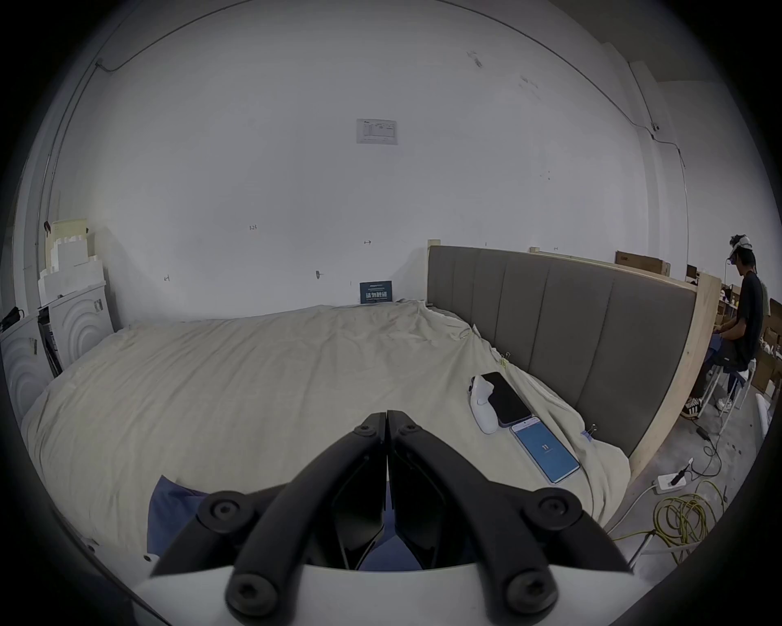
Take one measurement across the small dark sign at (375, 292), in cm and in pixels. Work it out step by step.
Real size ≈ 17.4 cm
Edges: (360, 293), (391, 291)
Size in the image = √((391 − 360)² + (293 − 291)²) = 31 px
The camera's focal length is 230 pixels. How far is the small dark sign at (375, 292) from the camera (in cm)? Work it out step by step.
Depth = focal length × real size / size in the image = 230 × 17.4 / 31 = 129.1 cm
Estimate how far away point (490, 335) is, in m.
0.657
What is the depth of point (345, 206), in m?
1.104
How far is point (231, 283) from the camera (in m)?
1.069
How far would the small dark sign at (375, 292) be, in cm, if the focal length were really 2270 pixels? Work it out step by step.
Depth = focal length × real size / size in the image = 2270 × 17.4 / 31 = 1274.1 cm
